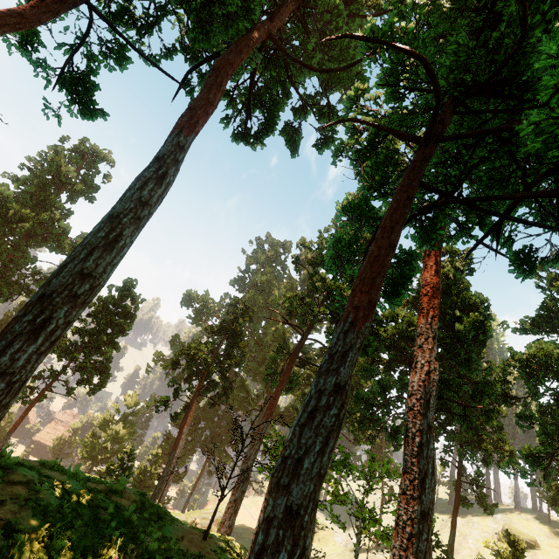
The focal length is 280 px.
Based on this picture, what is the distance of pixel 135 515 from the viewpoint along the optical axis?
9.16 metres

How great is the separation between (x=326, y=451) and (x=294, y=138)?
19486 mm

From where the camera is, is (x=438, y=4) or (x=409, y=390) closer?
(x=438, y=4)

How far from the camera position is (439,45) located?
7.47m

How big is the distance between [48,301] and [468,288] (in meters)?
34.8

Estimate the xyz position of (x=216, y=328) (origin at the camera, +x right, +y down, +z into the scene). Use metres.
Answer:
(-8.04, 6.26, 35.47)

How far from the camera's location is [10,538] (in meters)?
5.25

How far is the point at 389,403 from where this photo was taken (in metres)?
25.8

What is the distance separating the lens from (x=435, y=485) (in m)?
9.01

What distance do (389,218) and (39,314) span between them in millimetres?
7808

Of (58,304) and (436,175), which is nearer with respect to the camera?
(58,304)

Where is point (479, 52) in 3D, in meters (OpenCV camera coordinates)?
(5.58, -6.34, 7.81)

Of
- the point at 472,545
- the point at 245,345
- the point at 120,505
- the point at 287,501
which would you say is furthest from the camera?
the point at 472,545

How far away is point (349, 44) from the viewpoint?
697 inches

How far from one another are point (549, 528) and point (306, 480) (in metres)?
99.2

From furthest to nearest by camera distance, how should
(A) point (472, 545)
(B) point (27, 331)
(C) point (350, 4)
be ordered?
(A) point (472, 545), (C) point (350, 4), (B) point (27, 331)

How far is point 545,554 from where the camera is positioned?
174 feet

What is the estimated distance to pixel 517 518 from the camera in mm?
65250

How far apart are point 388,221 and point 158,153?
286 inches

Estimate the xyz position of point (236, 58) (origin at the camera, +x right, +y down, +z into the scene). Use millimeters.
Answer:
(-1781, -9123, 11516)

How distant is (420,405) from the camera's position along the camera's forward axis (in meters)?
9.96

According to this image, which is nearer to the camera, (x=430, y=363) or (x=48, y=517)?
(x=48, y=517)

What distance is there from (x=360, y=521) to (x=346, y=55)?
35035 millimetres
